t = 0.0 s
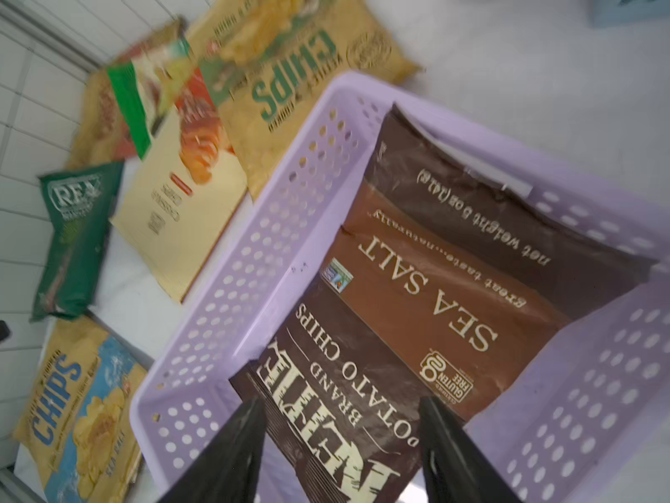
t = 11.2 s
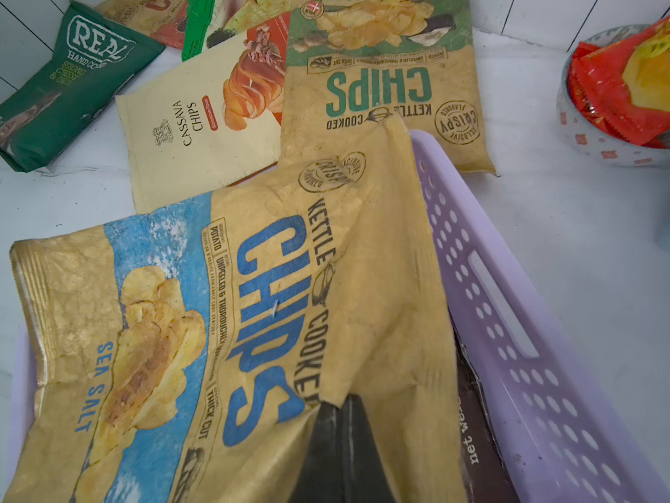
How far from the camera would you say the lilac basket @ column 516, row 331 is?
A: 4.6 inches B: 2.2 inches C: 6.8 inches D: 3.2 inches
C
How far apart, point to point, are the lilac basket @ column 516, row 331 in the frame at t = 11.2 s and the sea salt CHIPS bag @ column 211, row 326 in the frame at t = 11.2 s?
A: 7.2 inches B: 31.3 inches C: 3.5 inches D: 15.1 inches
A
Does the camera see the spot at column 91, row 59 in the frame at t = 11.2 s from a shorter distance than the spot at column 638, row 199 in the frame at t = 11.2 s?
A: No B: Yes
A
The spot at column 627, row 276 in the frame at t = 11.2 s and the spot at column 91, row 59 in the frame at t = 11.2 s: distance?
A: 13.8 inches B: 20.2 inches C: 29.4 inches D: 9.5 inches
C
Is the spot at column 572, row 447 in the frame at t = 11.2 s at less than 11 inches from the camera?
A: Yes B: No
A
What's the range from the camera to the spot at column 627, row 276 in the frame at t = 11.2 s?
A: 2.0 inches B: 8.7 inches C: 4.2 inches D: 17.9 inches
B
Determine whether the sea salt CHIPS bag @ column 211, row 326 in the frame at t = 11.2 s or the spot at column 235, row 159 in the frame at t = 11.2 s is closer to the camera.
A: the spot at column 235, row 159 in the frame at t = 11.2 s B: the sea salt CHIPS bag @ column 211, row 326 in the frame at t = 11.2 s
B
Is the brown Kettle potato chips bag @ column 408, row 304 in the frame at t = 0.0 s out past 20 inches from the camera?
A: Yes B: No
B
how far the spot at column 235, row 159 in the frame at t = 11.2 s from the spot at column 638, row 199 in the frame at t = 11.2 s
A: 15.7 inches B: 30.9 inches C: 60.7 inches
A
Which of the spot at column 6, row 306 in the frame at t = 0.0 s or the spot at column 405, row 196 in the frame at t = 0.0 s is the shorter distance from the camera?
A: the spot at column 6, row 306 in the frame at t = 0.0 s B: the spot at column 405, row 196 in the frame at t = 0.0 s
B
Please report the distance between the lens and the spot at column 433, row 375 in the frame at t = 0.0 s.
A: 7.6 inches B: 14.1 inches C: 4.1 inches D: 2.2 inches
A
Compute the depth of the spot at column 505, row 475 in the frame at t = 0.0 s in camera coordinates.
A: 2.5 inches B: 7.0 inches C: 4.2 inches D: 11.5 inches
B
